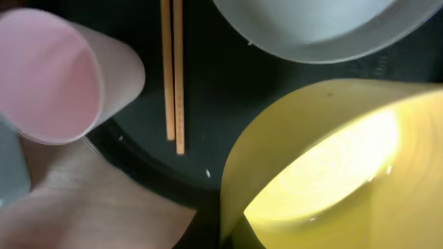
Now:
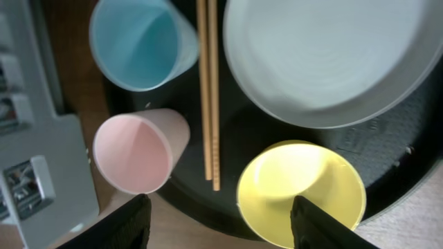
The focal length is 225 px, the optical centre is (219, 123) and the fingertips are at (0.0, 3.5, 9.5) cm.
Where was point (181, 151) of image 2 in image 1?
[133, 97]
